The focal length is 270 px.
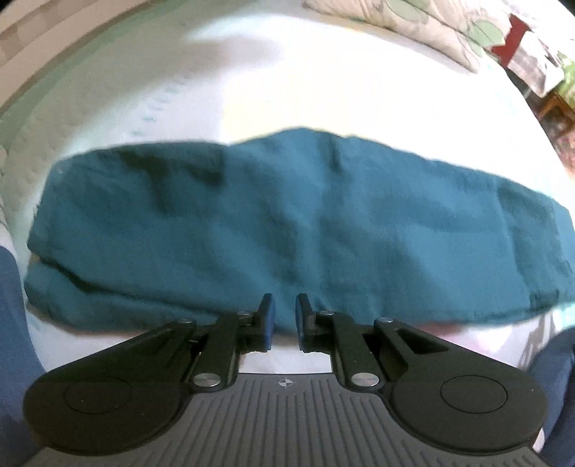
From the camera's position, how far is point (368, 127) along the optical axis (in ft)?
1.10

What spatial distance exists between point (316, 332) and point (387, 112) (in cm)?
37.2

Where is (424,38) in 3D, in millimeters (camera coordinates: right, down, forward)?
(377, -548, 510)

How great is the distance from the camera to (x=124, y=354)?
64mm

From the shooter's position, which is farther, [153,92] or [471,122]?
[471,122]

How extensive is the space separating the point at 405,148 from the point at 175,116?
0.31 meters

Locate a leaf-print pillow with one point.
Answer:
(431, 25)

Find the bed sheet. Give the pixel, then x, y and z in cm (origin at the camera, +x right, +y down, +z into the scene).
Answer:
[251,89], at (-5.0, -21.0, 33.6)

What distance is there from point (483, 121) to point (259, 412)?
2.062ft

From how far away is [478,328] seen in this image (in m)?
0.23

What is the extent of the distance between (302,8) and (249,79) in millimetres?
443

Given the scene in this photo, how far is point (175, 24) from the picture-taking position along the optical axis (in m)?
0.43

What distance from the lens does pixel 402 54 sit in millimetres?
479

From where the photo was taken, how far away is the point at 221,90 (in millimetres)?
330

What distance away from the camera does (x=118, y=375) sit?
0.179ft

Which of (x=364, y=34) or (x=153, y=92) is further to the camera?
(x=364, y=34)

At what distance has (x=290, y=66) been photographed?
0.38 meters

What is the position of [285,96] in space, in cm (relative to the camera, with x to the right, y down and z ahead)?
(-0.2, -19.8, 33.8)

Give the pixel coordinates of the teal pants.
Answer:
[287,230]

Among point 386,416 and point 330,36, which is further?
point 330,36
